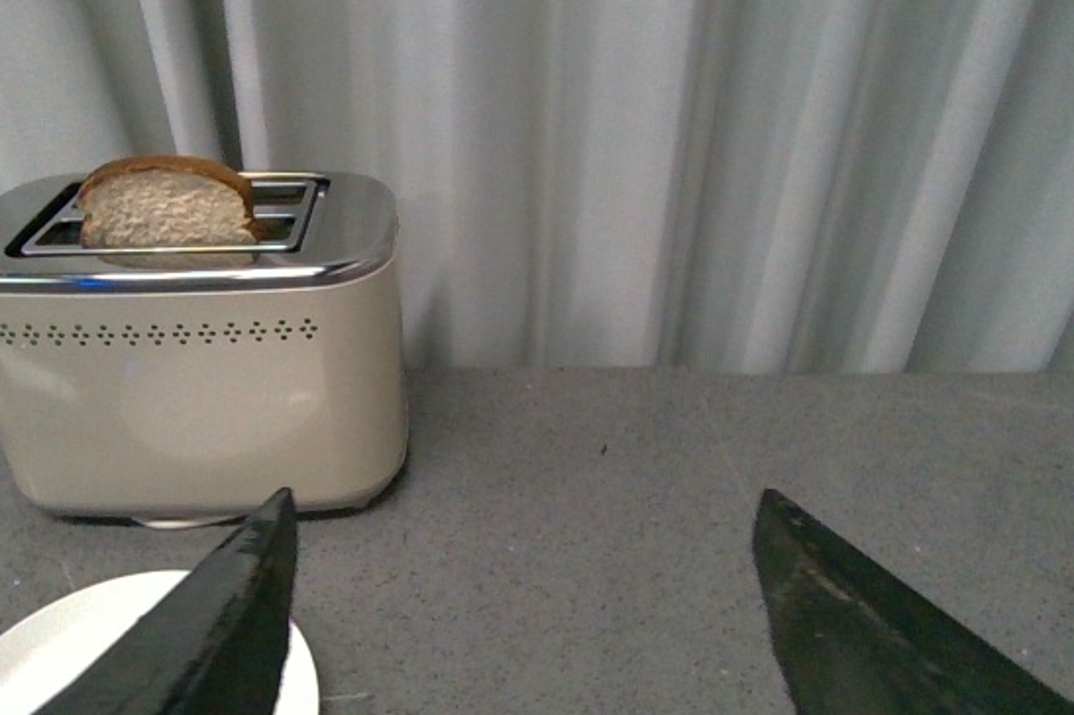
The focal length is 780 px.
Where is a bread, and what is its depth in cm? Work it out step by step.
Pixel: (160, 201)
Opposite edges: (77, 203), (250, 199)
Size in pixels = √((250 - 77)² + (203 - 199)²) = 173 px
Real size ≈ 9.1 cm
Depth = focal length × real size / size in pixels = 780 × 9.1 / 173 = 41.0 cm
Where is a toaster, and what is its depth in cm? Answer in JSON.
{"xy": [163, 387], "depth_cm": 43.0}
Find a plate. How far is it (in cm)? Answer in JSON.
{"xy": [55, 643], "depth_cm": 41.1}
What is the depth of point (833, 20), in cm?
51.0
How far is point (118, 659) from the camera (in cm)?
6.9
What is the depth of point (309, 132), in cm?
59.4
